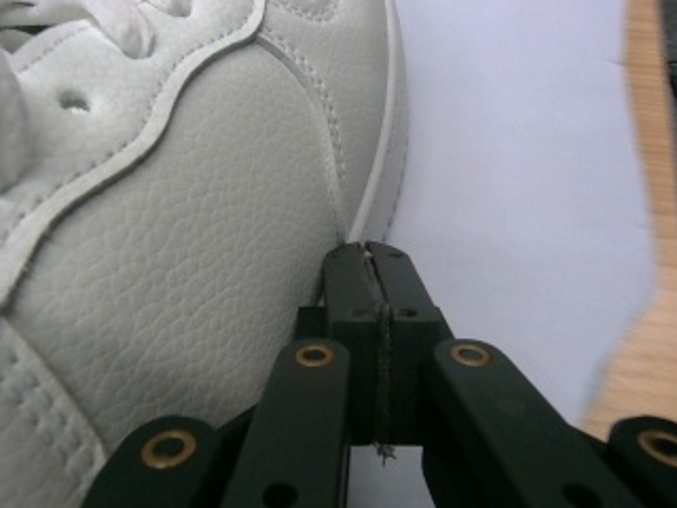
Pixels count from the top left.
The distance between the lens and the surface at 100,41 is 7.5 centimeters.
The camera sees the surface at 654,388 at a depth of 13.8 centimeters.
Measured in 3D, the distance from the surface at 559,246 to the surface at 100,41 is 12.4 centimeters.
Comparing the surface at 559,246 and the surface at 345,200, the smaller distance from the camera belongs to the surface at 345,200.
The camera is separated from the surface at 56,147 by 6.5 centimeters.
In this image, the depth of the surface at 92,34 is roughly 7.4 centimeters.
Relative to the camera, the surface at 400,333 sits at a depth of 7.5 centimeters.
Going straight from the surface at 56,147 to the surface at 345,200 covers 6.0 centimeters.
